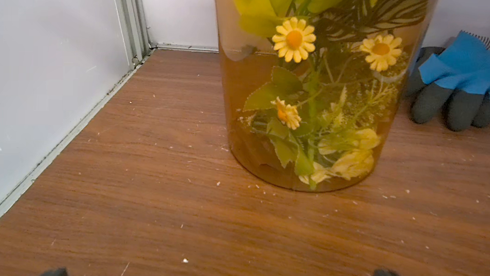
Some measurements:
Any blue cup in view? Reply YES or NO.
NO
Check whether the camera can see a blue glove. Reply YES or NO.
YES
In the approach direction, what's the distance between the fingertips and the amber cup seen at (320, 87), in inches? Not visible? Then just say "absent".
About 5.0 inches
